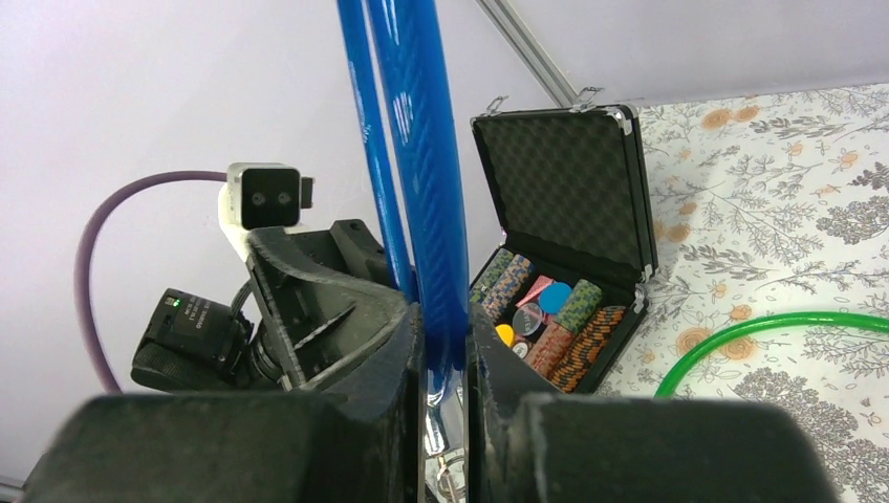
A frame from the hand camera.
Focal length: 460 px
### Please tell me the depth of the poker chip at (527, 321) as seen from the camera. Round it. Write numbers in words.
Sixty-five centimetres.

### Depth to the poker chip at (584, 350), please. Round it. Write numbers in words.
Fifty-four centimetres.

